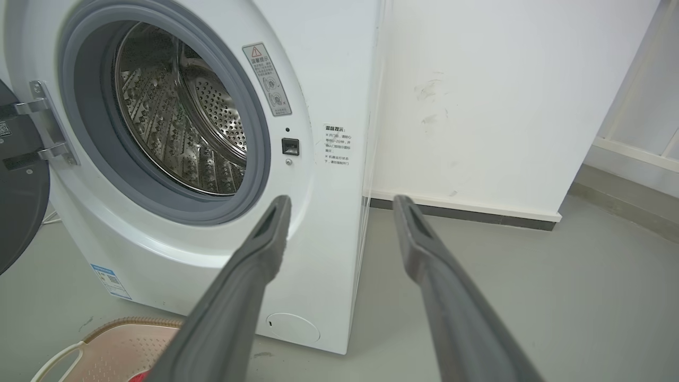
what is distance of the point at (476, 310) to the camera About 2.6 inches.
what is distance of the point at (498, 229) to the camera About 37.9 inches.
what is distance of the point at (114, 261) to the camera About 21.7 inches.
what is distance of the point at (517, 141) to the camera About 32.9 inches.
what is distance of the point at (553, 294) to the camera About 28.3 inches.
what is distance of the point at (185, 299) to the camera About 22.5 inches.
